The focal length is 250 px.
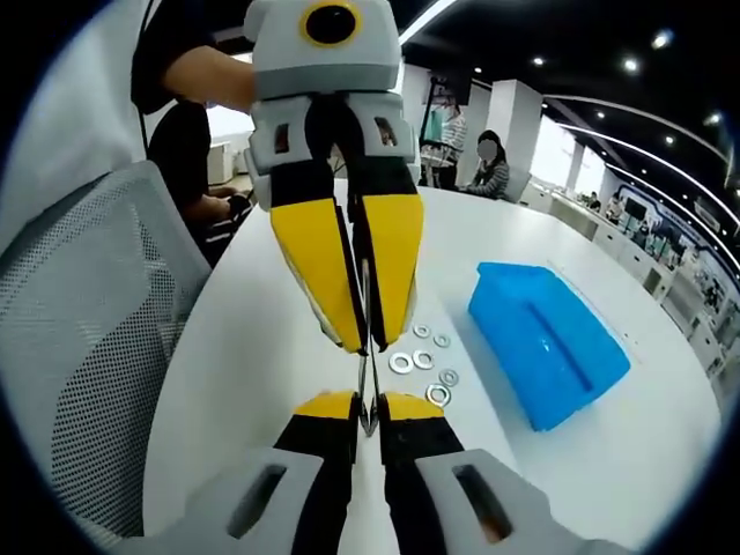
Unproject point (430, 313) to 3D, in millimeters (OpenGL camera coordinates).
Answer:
(58, -30, -234)

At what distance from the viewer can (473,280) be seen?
0.298 metres

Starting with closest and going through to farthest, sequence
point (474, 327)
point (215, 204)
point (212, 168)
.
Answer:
point (474, 327), point (215, 204), point (212, 168)

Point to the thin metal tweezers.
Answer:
(362, 371)

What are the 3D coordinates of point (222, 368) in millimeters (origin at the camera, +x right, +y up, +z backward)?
(-110, -63, -148)

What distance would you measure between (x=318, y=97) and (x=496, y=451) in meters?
0.240

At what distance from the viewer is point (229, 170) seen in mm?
3338

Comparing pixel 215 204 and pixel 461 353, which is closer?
pixel 461 353

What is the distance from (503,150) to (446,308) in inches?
87.13

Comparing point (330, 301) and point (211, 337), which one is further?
point (211, 337)

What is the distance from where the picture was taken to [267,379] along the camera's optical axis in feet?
0.494

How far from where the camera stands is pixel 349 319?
0.065 m

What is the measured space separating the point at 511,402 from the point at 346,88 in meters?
0.241

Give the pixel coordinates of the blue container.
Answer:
(549,341)

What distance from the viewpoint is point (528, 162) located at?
334.9cm

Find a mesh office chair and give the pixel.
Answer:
[103,346]

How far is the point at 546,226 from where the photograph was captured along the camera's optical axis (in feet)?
2.233

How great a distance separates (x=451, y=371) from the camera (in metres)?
0.177

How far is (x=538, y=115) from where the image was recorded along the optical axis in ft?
9.138

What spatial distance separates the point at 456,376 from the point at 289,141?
7.41 inches
